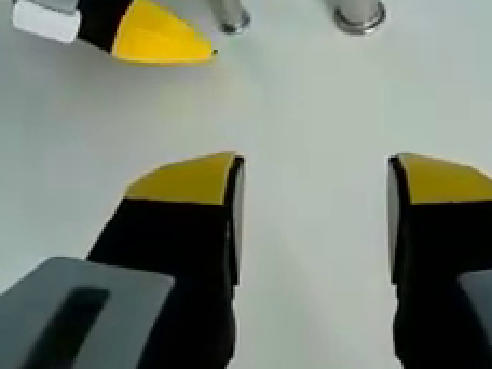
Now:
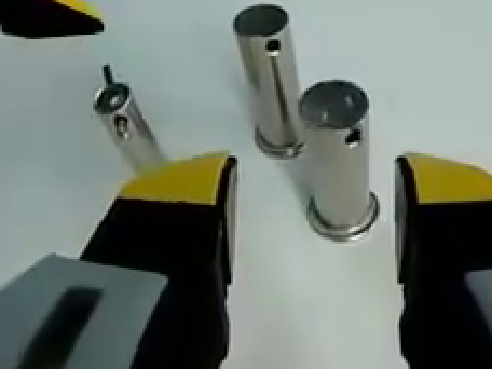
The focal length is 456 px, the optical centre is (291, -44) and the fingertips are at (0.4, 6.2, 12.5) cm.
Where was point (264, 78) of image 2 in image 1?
out of view
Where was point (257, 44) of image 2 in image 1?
out of view
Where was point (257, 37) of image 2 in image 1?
out of view
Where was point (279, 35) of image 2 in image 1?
out of view
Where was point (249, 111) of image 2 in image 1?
out of view
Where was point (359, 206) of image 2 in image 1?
[370, 5]
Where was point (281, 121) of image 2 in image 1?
out of view
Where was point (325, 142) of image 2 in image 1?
out of view
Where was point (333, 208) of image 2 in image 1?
[352, 9]
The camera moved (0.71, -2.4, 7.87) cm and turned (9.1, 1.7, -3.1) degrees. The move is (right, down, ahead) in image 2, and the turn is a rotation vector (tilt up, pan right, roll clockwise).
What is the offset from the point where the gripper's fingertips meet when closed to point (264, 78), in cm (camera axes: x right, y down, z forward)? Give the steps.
Match in image 1: out of view, so can't triangulate
Estimated depth: about 15.8 cm
Right of the camera: about -1.0 cm
Down from the camera: about 4.4 cm
From the fingertips = (right, down, depth) - fingertips = (-1.0, 4.4, 15.8) - (0.4, 6.2, 12.5) = (-1.4, -1.8, 3.3) cm
Would the fingertips close on that exact spot? no
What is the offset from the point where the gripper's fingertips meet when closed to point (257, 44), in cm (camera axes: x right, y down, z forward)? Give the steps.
Match in image 1: out of view, so can't triangulate
Estimated depth: about 15.0 cm
Right of the camera = (x - centre x) * depth / focal length = (257 - 291) * 15.0 / 456 = -1.1 cm
Down from the camera = (y - centre y) * depth / focal length = (44 - (-44)) * 15.0 / 456 = 2.9 cm
From the fingertips = (right, down, depth) - fingertips = (-1.1, 2.9, 15.0) - (0.4, 6.2, 12.5) = (-1.5, -3.3, 2.5) cm
Would the fingertips close on that exact spot? no
